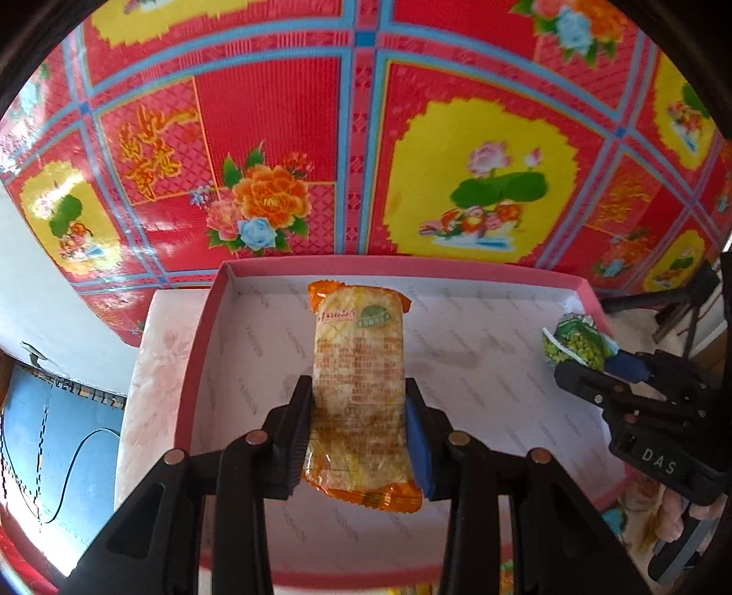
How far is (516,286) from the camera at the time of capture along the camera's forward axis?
0.205 m

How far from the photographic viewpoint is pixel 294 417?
0.089 meters

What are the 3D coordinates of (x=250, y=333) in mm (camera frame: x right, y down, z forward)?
(-71, 17, 179)

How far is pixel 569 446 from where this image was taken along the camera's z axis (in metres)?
0.142

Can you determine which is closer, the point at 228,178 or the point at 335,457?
the point at 335,457

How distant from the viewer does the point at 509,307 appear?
0.206 metres

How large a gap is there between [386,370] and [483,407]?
92mm

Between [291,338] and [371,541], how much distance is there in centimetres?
13.5

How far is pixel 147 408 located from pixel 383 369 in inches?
6.32

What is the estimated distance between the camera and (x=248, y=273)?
0.612 ft

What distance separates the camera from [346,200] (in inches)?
6.22

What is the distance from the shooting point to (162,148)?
0.116m

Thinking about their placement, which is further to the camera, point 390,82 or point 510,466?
point 390,82

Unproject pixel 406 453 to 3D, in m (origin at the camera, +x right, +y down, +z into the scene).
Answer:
(0.020, 0.057, 0.099)

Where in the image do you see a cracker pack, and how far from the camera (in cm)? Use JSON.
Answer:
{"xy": [359, 389], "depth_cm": 11.0}

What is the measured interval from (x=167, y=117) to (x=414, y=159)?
0.143 m

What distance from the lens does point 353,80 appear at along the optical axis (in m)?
0.101
